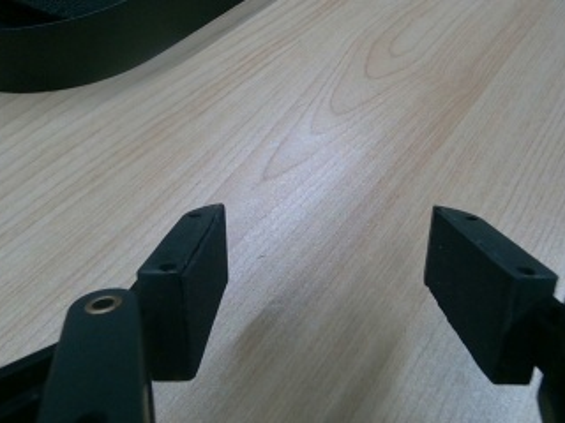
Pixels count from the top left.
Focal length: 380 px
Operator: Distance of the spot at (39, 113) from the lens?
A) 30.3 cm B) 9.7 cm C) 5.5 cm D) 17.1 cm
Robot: D
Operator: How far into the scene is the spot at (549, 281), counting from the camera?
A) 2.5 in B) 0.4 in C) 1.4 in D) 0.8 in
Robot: A
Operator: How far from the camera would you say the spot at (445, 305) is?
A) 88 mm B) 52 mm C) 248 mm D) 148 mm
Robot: A
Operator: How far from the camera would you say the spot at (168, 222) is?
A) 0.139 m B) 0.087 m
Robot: A
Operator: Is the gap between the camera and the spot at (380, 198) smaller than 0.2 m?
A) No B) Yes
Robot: B
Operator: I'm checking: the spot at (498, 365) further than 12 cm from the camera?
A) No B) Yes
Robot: A
